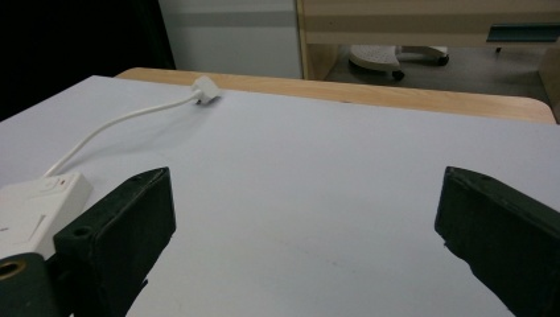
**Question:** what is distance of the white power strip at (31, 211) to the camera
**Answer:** 27.1 cm.

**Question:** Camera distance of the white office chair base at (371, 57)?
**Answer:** 170.6 cm.

